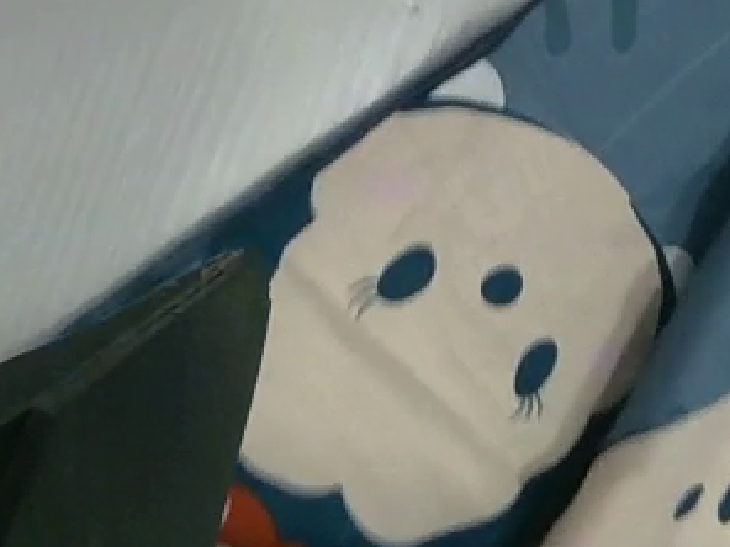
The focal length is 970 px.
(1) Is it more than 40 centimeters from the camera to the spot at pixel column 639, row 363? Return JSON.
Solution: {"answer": false}
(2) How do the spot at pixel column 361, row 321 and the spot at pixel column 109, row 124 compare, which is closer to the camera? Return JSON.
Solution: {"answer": "spot at pixel column 109, row 124"}
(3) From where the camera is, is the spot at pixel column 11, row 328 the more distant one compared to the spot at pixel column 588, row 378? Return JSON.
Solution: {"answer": false}
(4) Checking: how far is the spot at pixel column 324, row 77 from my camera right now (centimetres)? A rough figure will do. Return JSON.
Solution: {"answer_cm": 24}
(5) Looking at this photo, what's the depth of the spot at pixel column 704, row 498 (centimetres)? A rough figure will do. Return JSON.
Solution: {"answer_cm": 34}
